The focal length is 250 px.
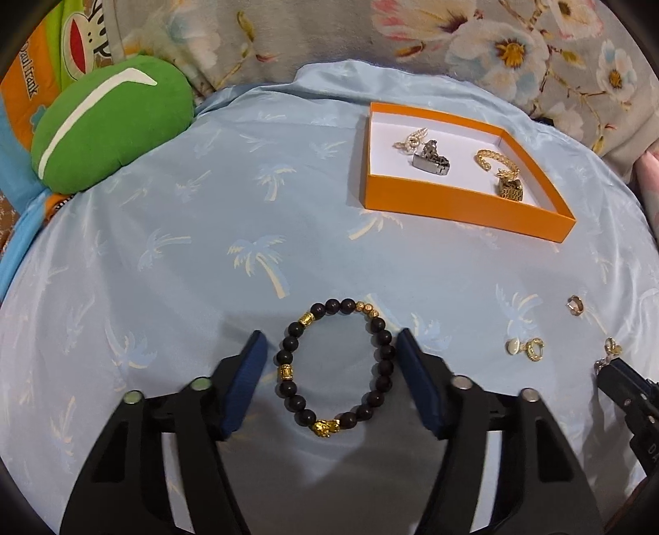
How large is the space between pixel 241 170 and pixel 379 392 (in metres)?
0.228

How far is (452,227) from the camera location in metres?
0.180

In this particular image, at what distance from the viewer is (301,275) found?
0.152m

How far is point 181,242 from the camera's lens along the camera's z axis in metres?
0.171

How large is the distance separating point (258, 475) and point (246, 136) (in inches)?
12.61

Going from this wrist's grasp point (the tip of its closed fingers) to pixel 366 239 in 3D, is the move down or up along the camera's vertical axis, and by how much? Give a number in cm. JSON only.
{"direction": "up", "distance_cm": 5.3}

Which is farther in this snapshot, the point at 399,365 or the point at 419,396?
the point at 399,365

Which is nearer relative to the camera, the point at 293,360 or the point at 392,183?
the point at 293,360

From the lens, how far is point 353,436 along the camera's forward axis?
9.5 centimetres

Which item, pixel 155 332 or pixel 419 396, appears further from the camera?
pixel 155 332

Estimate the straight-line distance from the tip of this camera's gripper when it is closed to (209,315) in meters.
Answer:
0.069

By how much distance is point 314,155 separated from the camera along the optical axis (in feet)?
0.818

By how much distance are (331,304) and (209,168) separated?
21.0cm

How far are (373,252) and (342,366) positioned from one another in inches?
3.03

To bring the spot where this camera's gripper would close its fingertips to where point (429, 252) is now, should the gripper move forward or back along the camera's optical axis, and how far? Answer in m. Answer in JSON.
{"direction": "forward", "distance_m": 0.033}

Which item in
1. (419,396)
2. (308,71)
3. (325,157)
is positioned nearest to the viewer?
(419,396)

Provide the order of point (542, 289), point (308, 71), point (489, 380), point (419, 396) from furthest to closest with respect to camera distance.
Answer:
point (308, 71), point (542, 289), point (489, 380), point (419, 396)

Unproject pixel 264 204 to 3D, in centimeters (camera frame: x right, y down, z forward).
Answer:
(-5.2, -5.1, 19.6)

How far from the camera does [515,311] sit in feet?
0.432

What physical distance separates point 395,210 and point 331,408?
14.6 centimetres

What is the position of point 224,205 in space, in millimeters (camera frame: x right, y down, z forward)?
(-89, -52, 198)

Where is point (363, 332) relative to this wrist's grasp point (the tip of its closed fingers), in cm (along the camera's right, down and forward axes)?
(1.8, -0.1, -0.2)

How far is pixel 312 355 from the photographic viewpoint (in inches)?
4.75

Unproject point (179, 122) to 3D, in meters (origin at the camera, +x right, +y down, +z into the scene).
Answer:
(-0.265, -0.257, 0.337)

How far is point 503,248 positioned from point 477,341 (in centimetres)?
9.1

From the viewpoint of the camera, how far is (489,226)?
0.180 metres

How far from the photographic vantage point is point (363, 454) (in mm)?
89
